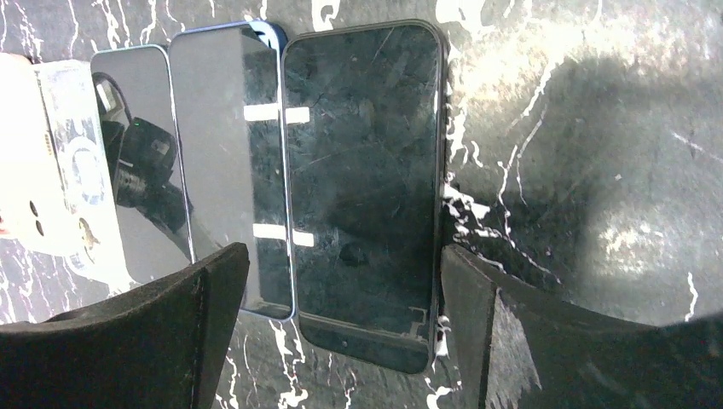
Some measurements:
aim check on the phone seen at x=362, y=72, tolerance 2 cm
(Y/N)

N

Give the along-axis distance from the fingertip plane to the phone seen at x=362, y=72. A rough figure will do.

around 0.06 m

